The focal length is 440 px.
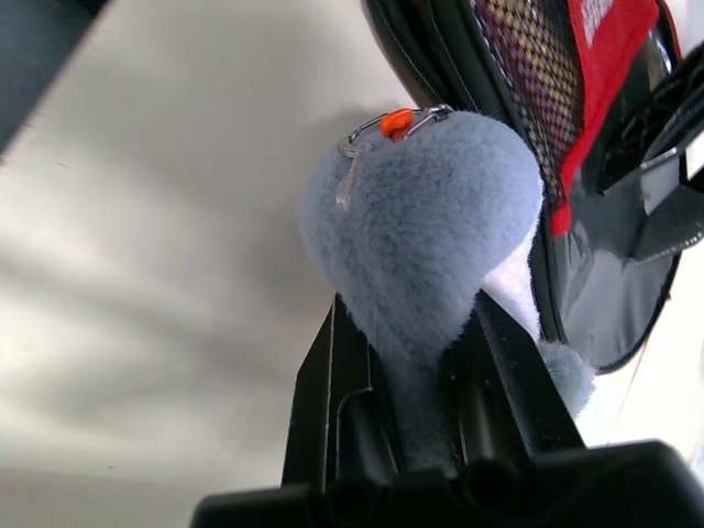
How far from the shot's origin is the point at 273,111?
0.099 m

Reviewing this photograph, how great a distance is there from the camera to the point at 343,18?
10.4 cm

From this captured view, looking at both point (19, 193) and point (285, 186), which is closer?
point (19, 193)

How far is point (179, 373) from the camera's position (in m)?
0.102

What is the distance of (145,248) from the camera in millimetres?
90

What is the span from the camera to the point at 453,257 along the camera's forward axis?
0.206 ft

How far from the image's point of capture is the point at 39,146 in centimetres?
7.5

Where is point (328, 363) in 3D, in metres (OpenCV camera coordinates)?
(-0.003, 0.015, 0.067)

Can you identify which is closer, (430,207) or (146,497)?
(430,207)

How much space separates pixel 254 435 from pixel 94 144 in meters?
0.084

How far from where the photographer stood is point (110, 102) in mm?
80

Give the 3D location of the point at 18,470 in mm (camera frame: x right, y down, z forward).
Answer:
(-65, 41, 85)

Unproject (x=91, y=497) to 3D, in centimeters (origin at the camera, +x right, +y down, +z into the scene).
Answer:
(-5.7, 5.3, 9.6)

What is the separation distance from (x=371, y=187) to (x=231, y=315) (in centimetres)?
5.7

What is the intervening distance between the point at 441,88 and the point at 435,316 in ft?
0.267

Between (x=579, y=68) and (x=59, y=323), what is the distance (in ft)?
0.556

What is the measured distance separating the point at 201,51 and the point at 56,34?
2.5 cm

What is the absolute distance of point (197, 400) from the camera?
0.106 m

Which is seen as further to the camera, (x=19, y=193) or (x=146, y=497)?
(x=146, y=497)

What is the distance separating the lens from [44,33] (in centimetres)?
7.7

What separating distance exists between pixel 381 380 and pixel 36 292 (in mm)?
66
